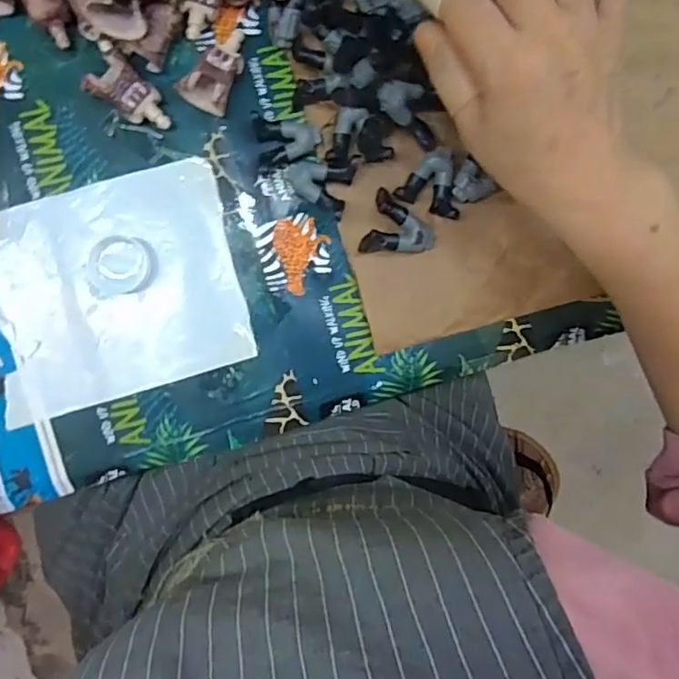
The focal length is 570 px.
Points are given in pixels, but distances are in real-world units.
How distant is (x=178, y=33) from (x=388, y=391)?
0.785 feet

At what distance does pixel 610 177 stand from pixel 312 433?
9.84 inches

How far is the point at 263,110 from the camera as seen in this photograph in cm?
32.0

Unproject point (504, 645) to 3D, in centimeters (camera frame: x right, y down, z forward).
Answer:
(5.6, 10.3, 21.1)

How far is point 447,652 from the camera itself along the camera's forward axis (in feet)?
0.701

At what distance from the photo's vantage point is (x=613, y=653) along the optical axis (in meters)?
0.206

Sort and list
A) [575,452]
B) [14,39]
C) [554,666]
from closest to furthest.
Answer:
[554,666]
[14,39]
[575,452]

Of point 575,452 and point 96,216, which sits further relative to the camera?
point 575,452

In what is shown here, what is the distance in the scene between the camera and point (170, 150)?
0.317 metres

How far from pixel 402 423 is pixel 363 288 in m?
0.147

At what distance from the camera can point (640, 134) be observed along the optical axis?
338 millimetres

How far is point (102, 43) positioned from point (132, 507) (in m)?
0.314

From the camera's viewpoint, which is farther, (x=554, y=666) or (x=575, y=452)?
(x=575, y=452)

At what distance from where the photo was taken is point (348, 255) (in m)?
0.332

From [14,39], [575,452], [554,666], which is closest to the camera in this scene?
[554,666]

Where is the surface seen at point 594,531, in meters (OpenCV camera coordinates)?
(0.451, 0.332, 1.081)

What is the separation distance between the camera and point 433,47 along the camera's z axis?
0.266m

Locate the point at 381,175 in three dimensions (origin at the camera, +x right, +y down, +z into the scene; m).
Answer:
(0.024, -0.098, 0.327)

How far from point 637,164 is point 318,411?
8.17 inches

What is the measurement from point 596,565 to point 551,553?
16mm

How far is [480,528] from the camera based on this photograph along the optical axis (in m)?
0.266

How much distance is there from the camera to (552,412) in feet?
3.710
